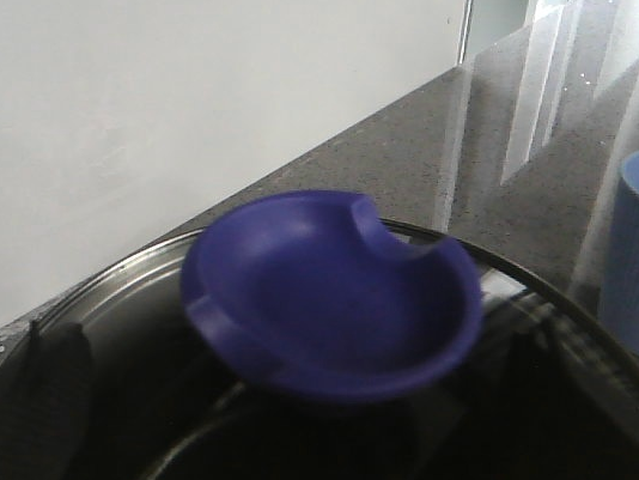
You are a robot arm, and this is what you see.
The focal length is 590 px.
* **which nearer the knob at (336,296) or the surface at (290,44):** the knob at (336,296)
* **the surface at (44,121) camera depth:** 32.7 centimetres
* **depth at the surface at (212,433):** 19.3 centimetres
